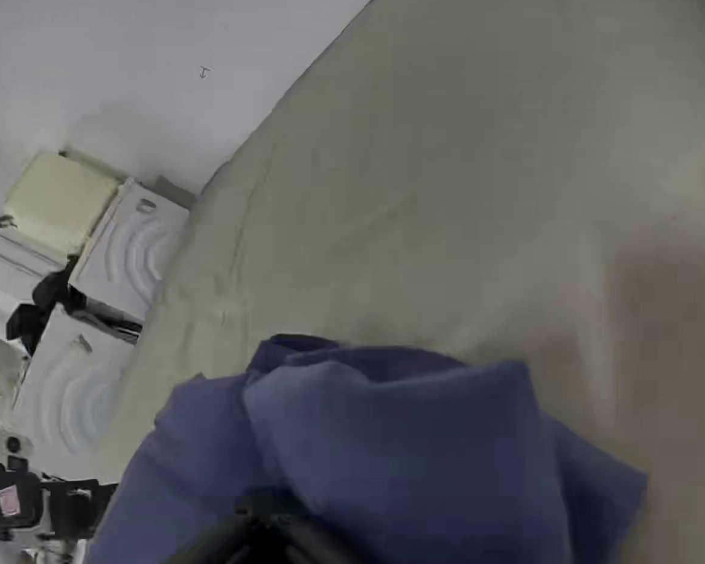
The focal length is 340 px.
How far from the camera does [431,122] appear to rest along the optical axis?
181 mm

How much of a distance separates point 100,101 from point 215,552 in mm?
1557

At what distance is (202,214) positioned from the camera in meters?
0.941

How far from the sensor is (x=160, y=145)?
1.219 m

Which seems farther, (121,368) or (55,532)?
(121,368)

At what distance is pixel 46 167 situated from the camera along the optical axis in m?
1.073

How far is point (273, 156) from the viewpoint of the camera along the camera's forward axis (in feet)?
1.575

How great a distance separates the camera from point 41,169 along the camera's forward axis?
3.463ft

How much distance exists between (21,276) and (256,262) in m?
2.123

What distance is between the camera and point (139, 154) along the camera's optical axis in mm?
1263

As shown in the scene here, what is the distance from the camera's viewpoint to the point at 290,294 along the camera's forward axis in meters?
0.213

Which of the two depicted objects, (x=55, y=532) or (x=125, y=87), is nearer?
(x=55, y=532)

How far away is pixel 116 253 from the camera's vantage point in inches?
43.26

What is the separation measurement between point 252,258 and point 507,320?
0.260 metres

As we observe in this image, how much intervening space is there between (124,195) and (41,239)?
0.489 m

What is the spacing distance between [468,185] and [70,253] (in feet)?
5.596

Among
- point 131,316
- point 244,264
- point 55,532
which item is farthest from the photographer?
point 131,316

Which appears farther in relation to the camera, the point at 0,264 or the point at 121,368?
the point at 0,264

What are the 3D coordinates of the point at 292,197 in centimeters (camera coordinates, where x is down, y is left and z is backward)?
(-7.7, 5.2, -30.6)

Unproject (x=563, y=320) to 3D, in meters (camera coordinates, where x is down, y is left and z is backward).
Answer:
(0.008, -0.059, -0.086)

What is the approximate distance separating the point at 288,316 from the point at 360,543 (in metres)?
0.147

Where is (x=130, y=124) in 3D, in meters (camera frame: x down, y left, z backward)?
(-0.695, 0.850, -1.120)

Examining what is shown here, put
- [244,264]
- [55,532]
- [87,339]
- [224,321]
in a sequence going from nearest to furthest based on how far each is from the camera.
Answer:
[55,532] < [224,321] < [244,264] < [87,339]
